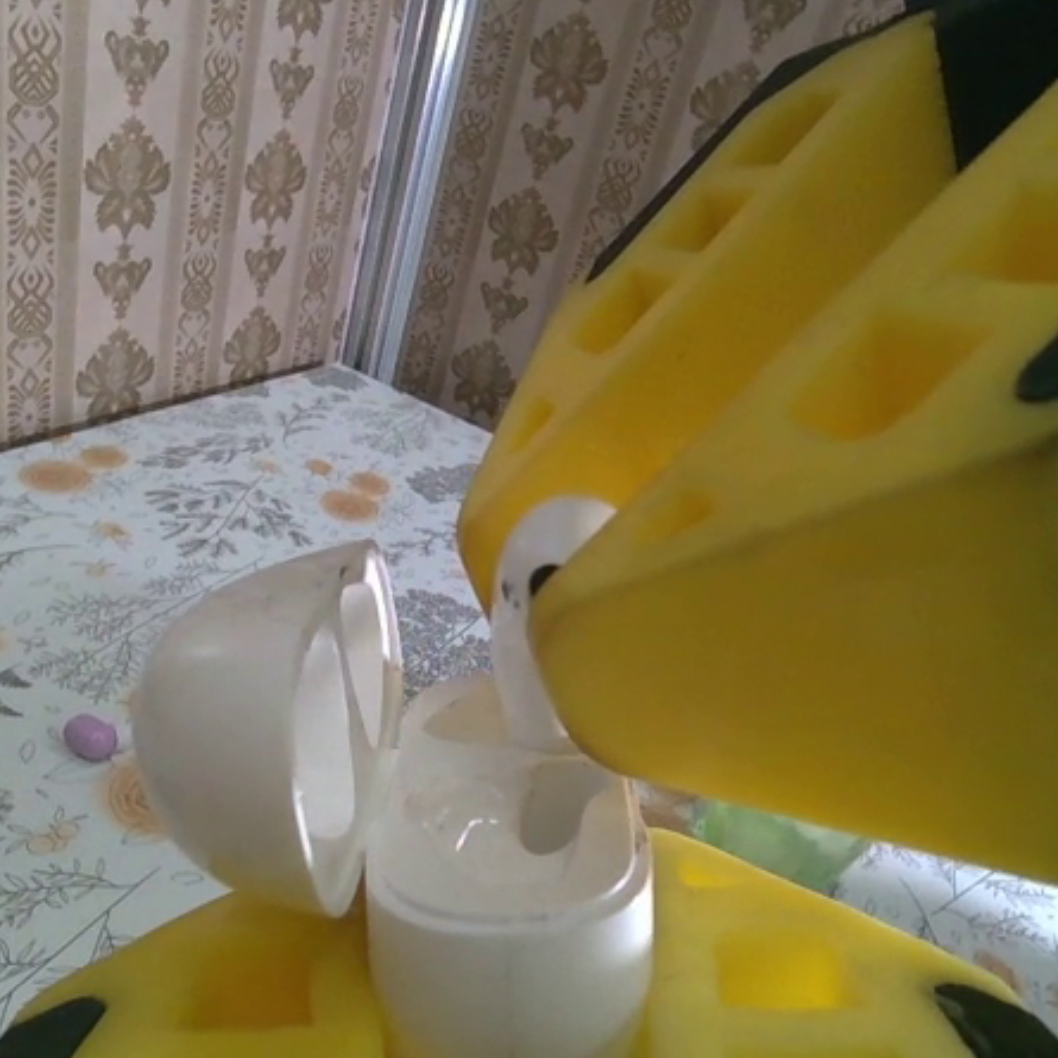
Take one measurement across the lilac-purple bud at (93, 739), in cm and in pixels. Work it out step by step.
Actual size ≈ 2.4 cm
Edges: (63, 726), (118, 751)
Size in pixels = √((118 - 63)² + (751 - 726)²) = 60 px
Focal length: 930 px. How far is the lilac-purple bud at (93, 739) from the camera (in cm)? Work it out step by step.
Distance = focal length · actual size / size in pixels = 930 · 2.4 / 60 = 37.2 cm
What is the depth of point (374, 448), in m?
0.716
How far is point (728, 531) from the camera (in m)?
0.054
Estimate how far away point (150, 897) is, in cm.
33.5
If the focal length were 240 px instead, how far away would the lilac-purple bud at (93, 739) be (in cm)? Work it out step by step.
Distance = focal length · actual size / size in pixels = 240 · 2.4 / 60 = 9.6 cm
